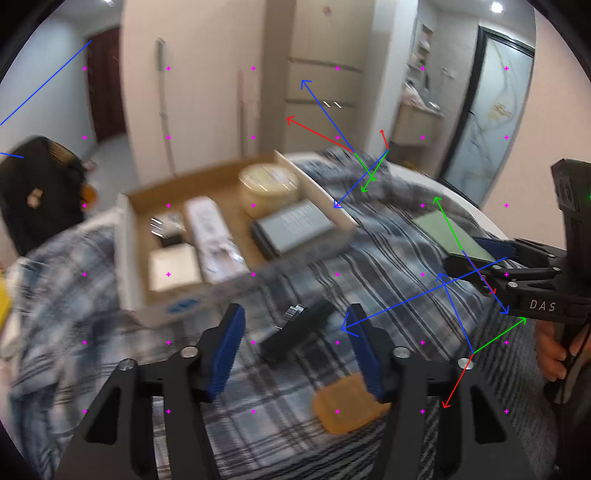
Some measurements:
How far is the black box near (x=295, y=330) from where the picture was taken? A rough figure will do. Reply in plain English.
16 centimeters from the camera.
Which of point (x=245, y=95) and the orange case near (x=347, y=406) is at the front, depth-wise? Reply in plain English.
It's the orange case near (x=347, y=406).
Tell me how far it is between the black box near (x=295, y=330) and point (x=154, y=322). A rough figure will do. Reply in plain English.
12 centimeters or so.
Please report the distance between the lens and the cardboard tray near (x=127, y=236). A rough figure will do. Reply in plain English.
It's about 20 centimeters away.
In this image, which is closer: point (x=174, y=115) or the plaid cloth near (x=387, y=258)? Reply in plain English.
The plaid cloth near (x=387, y=258) is closer to the camera.
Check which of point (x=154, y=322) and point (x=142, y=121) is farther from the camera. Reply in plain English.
My answer is point (x=142, y=121).
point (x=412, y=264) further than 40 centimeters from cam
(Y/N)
N
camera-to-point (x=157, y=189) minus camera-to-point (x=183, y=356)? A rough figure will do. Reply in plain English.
19 centimeters.
